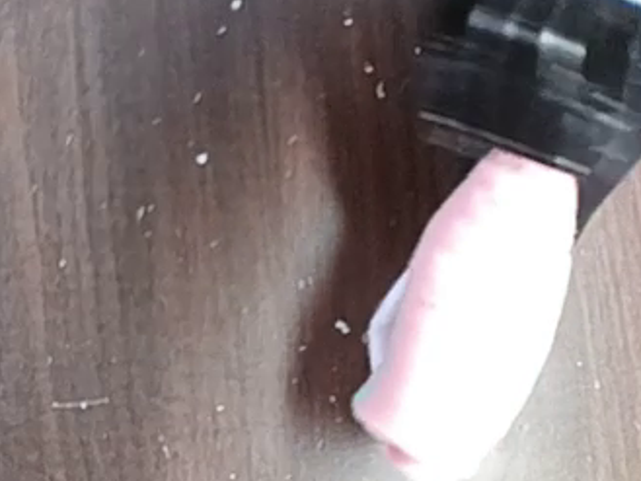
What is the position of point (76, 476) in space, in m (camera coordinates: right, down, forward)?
(-0.076, 0.075, 0.189)

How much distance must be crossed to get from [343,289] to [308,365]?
1.09 inches

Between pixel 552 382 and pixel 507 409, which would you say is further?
pixel 552 382

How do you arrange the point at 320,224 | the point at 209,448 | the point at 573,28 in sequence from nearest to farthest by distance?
the point at 573,28 < the point at 209,448 < the point at 320,224

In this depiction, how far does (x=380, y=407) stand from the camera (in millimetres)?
167

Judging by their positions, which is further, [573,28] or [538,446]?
[538,446]

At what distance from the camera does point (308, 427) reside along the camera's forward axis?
8.15 inches

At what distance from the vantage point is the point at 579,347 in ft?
0.764

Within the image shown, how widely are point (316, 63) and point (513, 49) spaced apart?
0.154m

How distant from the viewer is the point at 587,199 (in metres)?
0.167

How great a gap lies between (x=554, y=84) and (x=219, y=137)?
5.90 inches

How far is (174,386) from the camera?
0.201 meters

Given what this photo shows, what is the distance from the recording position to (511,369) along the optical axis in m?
0.165

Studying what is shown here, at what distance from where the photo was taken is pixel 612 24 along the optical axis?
0.275ft

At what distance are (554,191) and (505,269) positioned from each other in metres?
0.024

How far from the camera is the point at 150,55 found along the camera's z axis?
219 millimetres

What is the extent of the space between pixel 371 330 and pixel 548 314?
0.189 ft

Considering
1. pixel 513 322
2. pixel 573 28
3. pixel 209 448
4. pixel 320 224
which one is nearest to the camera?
pixel 573 28

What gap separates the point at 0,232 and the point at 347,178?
119mm

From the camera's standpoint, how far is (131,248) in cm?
20.6

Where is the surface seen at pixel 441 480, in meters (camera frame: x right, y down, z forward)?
(0.034, 0.064, 0.167)

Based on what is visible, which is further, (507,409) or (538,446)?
(538,446)

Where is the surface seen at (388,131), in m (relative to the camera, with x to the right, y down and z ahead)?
(0.025, -0.039, 0.232)
